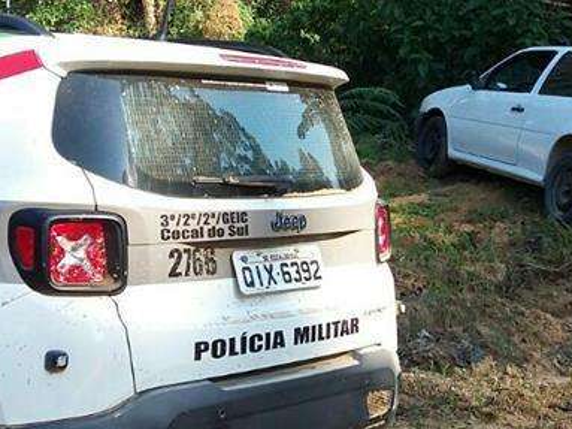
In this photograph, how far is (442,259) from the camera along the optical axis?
7.96 metres

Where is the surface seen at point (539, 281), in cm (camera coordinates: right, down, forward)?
(185, 50, 748)

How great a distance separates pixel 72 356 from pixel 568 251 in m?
5.62

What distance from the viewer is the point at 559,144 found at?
875cm

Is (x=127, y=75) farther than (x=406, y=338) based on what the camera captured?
No

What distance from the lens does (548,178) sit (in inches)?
347

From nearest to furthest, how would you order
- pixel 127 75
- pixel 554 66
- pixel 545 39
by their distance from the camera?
1. pixel 127 75
2. pixel 554 66
3. pixel 545 39

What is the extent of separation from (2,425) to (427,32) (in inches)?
453

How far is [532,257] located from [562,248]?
25 cm

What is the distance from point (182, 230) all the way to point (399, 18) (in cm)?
1139

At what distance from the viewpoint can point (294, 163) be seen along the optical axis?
11.9 feet

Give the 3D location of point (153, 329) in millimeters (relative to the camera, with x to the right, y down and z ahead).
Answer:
(-375, 330, 3106)

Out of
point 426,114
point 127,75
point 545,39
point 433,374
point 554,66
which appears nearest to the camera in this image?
point 127,75

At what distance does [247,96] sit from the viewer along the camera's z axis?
358 cm

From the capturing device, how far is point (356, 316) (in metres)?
3.68

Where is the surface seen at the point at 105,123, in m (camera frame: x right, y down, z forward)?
(-0.53, -0.27, 3.19)

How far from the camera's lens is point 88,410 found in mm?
3040

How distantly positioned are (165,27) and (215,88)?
1.27m

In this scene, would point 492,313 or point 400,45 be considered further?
point 400,45

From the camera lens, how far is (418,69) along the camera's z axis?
1354cm

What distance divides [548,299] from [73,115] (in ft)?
15.3

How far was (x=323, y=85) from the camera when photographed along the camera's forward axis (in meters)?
3.88
